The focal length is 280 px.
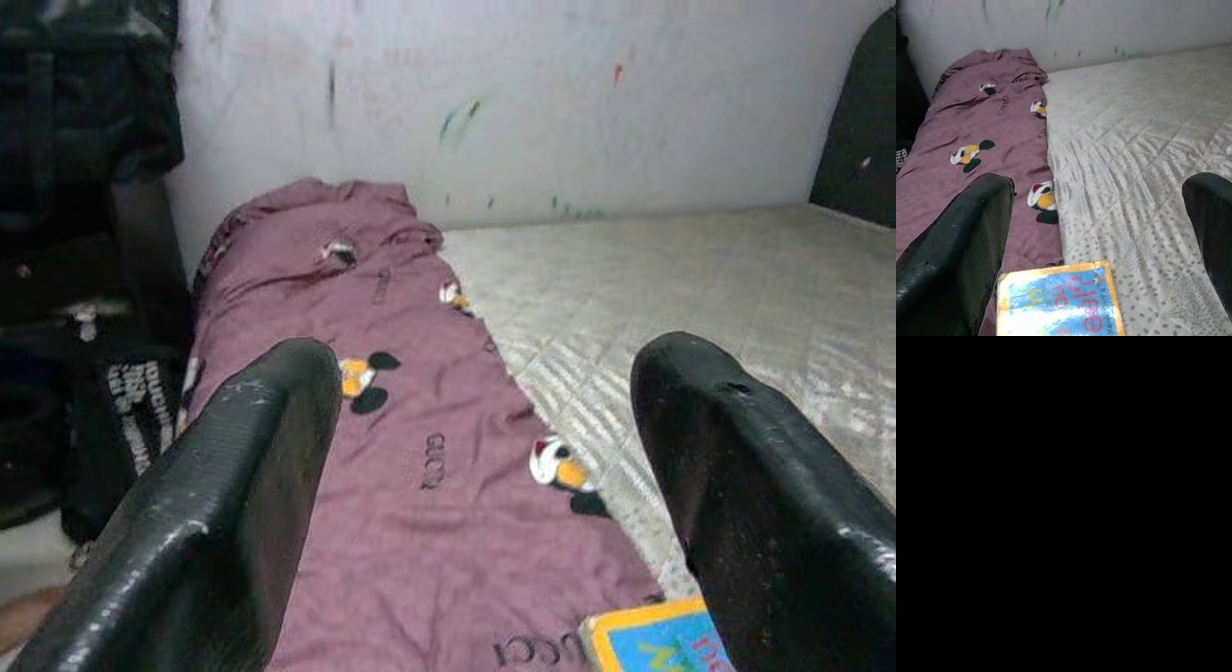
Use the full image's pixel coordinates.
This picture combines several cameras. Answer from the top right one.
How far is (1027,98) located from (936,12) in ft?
1.953

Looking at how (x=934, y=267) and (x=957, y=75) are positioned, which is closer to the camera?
(x=934, y=267)

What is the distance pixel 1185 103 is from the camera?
37.91 inches

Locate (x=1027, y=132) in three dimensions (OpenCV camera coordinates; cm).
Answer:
(-11.4, -11.1, 90.8)

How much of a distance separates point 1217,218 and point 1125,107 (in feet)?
3.161

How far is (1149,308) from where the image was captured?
1.447 ft

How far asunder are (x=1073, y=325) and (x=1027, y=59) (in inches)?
46.10

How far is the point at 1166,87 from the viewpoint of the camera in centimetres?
108.9

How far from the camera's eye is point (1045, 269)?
0.483 meters

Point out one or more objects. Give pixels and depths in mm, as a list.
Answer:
- book [1059, 308]: 440 mm

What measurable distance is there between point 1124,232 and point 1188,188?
48.3 cm

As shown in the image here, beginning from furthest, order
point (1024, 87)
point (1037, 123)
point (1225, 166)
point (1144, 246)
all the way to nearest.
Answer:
point (1024, 87) > point (1037, 123) > point (1225, 166) > point (1144, 246)

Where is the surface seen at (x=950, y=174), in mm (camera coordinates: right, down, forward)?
(-309, 18, 803)

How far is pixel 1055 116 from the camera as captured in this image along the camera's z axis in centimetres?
101.4

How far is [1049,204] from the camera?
2.087ft

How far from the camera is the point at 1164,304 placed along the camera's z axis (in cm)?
44.2

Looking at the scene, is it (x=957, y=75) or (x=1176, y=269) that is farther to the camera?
(x=957, y=75)

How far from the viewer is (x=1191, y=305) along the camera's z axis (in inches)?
17.01
